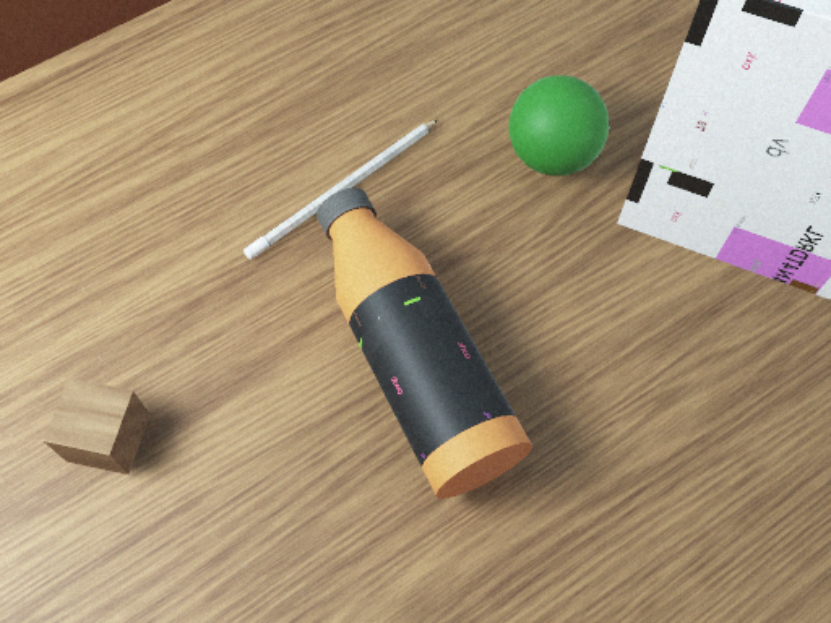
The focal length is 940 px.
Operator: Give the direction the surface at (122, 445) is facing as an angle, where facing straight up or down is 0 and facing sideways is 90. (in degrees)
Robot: ~89°
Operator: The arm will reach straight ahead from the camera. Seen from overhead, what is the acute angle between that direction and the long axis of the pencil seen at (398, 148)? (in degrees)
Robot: ~49°
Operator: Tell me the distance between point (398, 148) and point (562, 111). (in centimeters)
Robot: ~10.2 cm
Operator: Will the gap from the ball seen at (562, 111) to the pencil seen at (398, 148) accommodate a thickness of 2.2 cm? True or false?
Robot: true
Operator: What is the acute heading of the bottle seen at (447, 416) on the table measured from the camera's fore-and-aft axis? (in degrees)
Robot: ~26°
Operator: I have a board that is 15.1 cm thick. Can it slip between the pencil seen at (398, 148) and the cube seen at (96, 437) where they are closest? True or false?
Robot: false
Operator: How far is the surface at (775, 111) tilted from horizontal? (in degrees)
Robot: ~90°
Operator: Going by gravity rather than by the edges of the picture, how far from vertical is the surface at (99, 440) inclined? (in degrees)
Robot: ~90°
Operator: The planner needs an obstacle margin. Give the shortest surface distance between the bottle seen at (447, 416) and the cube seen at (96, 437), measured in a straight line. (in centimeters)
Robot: ~11.1 cm
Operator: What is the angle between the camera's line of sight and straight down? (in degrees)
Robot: ~26°
